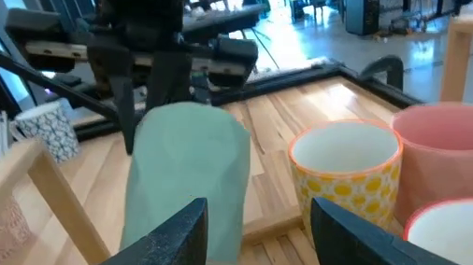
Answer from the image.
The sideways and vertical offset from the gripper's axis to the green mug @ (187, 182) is 3.8cm left and 2.2cm down.
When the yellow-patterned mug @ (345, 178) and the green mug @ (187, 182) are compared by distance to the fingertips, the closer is the green mug.
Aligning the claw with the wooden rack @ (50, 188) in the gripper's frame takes 15.7cm left and 5.2cm down.
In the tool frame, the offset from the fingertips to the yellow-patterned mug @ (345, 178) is 6.6cm right, 3.1cm down and 9.3cm forward.
